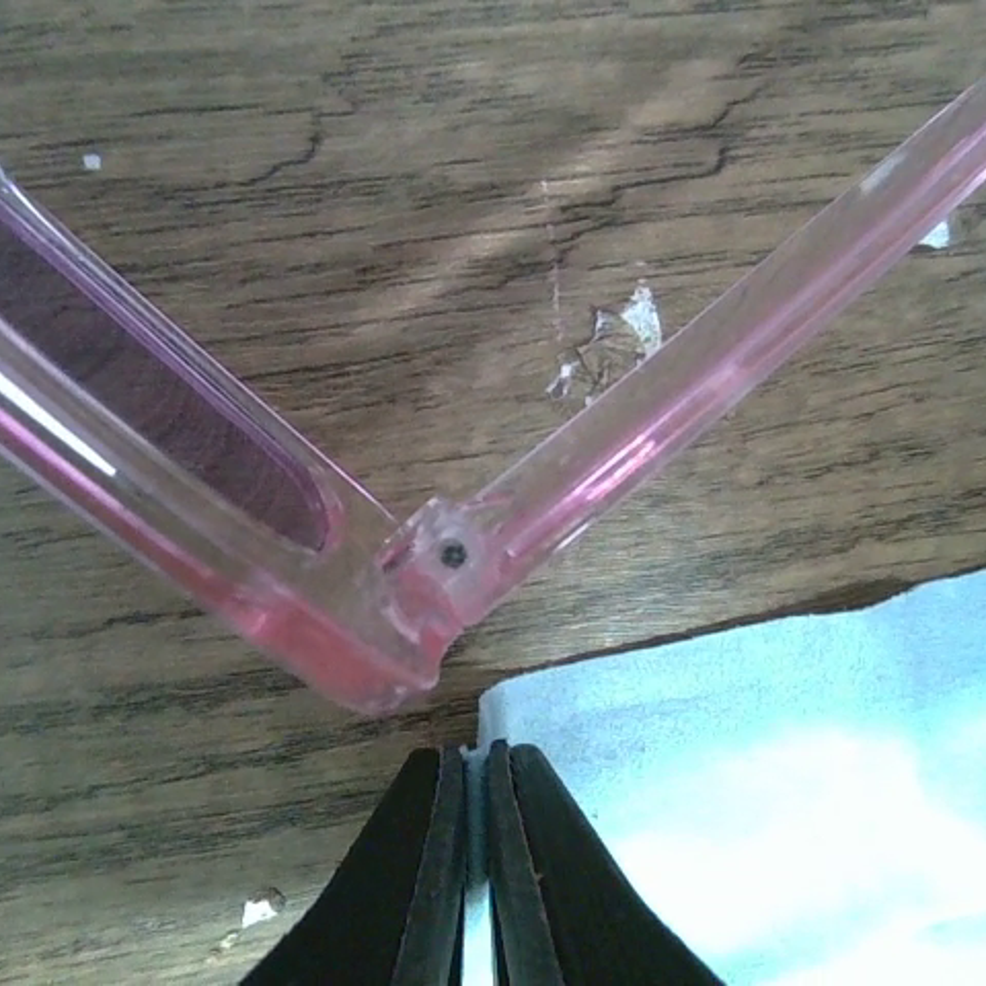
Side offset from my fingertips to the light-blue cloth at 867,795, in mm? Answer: Right by 53 mm
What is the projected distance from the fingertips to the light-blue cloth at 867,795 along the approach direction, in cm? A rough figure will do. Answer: 1 cm
